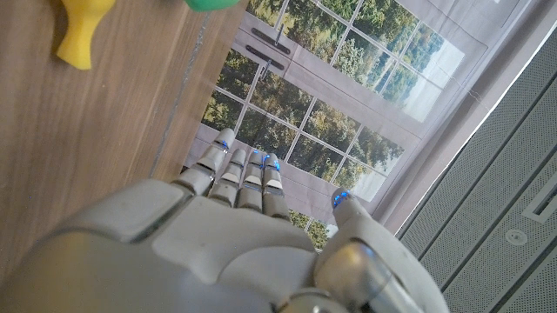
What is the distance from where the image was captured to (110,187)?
26.5 centimetres

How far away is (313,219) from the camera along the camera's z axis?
789 mm

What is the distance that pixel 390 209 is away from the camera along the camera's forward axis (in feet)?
2.612

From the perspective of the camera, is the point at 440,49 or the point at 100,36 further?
the point at 440,49

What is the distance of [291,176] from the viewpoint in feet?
2.364

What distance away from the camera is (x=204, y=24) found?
0.331 m

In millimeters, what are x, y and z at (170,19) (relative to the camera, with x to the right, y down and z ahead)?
(-133, -158, 232)

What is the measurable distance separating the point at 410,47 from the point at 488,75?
0.978ft

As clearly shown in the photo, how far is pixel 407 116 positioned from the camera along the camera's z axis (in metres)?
0.695

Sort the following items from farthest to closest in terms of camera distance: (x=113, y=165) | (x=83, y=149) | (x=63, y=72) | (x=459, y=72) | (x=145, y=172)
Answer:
(x=459, y=72)
(x=145, y=172)
(x=113, y=165)
(x=83, y=149)
(x=63, y=72)

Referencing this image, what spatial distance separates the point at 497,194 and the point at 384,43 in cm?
111.3

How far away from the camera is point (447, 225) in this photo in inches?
48.54

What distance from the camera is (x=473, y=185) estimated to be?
119.0 centimetres

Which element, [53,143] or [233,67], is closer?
[53,143]

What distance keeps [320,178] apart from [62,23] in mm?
691

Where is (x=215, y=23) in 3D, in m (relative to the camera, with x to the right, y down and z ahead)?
(-0.127, -0.247, 0.371)

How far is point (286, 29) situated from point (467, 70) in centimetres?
62.4

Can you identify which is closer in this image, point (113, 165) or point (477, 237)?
point (113, 165)

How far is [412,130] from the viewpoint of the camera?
2.334 feet

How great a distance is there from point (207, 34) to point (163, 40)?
0.151 metres

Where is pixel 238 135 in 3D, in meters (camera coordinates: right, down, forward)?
(-0.147, -0.087, 0.651)

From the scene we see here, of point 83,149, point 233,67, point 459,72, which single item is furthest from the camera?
point 459,72

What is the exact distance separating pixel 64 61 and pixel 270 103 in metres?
0.523
